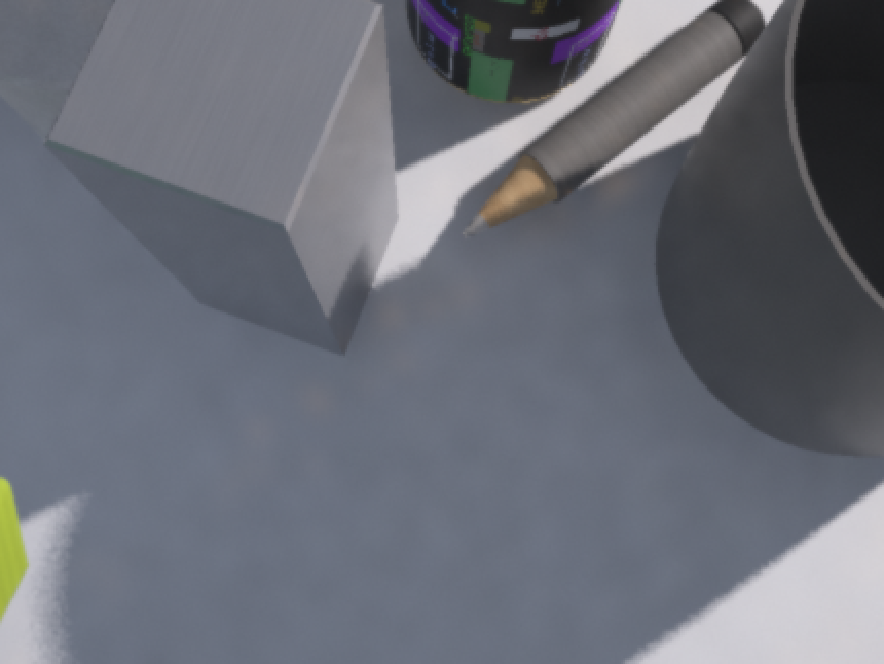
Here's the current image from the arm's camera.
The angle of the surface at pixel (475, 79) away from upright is 0 degrees.
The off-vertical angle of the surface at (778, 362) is 1 degree.
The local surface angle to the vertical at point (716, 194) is 1 degree.
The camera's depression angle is 79 degrees.
